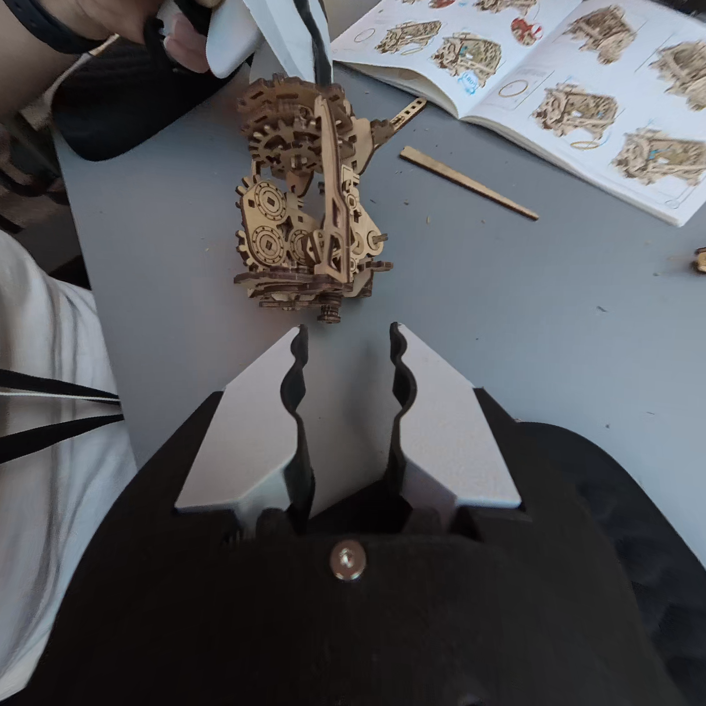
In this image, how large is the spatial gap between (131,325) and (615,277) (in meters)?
0.30

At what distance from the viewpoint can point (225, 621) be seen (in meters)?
0.04

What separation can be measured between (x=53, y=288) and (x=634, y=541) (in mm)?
385

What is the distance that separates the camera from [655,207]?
16.8cm

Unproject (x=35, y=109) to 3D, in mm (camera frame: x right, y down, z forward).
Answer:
(-826, -632, 770)

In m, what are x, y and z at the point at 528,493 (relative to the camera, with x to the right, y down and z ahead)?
(0.038, 0.030, 0.064)

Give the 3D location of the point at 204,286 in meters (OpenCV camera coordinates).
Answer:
(-0.103, -0.046, 0.206)

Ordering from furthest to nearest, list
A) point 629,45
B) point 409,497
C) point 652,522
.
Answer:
point 629,45 > point 652,522 > point 409,497

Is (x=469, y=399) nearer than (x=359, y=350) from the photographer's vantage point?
Yes

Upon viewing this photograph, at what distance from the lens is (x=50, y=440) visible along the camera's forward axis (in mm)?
170

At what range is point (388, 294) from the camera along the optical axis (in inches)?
7.16

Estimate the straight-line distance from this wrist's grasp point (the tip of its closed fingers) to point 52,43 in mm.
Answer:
280

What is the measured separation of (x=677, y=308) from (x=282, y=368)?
19.9 cm

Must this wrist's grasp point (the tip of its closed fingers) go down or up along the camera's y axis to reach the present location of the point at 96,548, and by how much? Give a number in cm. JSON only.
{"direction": "down", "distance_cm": 5.0}

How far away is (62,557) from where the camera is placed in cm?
17.8

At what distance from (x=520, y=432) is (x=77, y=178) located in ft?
1.28

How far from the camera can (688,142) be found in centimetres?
17.7

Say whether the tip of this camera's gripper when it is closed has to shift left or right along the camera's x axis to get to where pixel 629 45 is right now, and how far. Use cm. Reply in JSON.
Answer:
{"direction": "right", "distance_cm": 18.8}

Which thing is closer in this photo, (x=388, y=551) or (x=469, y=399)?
(x=388, y=551)

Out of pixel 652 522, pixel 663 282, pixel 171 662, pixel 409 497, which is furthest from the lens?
pixel 663 282

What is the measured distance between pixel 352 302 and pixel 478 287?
75 mm

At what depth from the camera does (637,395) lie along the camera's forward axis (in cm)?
14.4

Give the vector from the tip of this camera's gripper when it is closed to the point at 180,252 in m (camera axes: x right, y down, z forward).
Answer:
(-0.126, -0.061, 0.067)

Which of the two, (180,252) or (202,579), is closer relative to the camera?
(202,579)

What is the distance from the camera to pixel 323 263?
0.12 m

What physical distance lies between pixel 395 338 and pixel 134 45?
38.3 cm

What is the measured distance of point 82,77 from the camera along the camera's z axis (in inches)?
10.86
